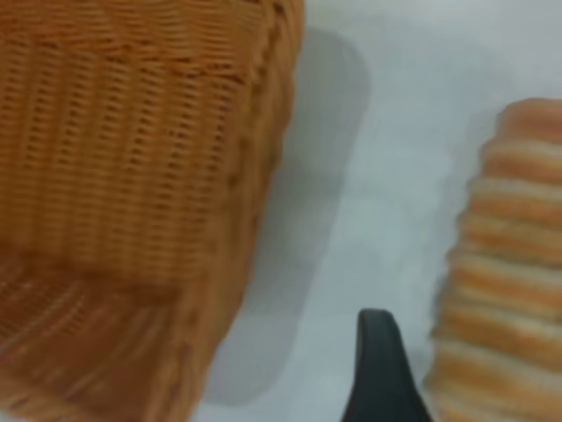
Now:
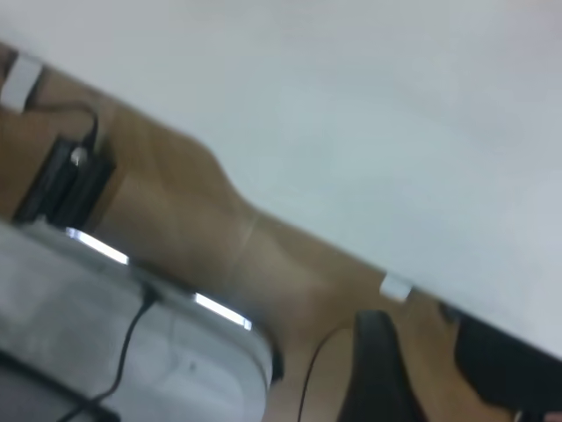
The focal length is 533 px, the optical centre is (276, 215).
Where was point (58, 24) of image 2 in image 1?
out of view
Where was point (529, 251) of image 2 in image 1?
out of view
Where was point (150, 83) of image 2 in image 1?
out of view
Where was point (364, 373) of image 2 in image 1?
on the gripper
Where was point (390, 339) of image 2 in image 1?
on the gripper
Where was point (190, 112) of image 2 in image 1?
out of view
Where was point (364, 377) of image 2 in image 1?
on the gripper
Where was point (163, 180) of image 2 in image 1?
out of view
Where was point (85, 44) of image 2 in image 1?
out of view
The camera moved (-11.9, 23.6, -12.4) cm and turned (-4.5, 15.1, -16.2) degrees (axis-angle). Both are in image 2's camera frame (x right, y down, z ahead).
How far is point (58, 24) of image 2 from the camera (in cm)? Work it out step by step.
Same point in image 1: out of view, so can't triangulate
Depth by eye ≈ 38.9 cm
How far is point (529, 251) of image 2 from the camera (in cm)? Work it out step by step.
Same point in image 1: out of view, so can't triangulate
Depth by eye ≈ 36.5 cm
